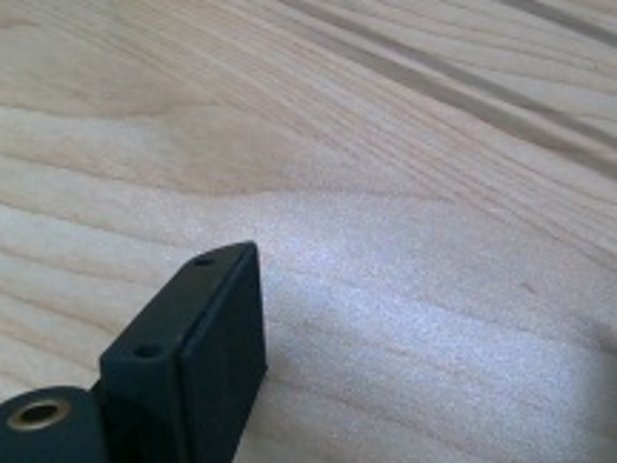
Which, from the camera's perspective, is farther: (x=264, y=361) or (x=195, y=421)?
(x=264, y=361)

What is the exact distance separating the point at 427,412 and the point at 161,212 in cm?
6.4

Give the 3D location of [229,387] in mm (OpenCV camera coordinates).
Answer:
(-10, 20, 79)

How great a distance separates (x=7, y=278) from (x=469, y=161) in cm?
9.1

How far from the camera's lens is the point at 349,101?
137mm

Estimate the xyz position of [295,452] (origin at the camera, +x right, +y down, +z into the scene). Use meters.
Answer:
(-0.002, 0.036, 0.099)

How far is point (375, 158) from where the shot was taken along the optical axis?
0.13 m

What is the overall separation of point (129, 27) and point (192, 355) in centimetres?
11.2

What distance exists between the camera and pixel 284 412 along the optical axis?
0.10 metres

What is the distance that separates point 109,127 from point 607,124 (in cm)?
10.6

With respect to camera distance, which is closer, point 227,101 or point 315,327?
point 315,327

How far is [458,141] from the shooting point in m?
0.13

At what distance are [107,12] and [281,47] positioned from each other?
0.04 metres

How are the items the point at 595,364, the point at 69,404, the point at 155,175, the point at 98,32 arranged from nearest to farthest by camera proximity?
the point at 69,404 → the point at 595,364 → the point at 155,175 → the point at 98,32

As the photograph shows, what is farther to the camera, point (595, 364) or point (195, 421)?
point (595, 364)

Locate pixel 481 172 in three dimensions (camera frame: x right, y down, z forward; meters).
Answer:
(0.035, -0.012, 0.123)

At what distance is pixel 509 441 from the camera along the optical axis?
9.5cm

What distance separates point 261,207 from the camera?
0.12m

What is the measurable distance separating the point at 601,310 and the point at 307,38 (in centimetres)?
9.0

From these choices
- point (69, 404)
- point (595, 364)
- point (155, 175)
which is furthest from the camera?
point (155, 175)

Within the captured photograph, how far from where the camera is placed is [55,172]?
0.445 ft

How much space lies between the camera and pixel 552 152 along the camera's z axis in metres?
0.12

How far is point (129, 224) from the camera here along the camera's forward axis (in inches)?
4.98
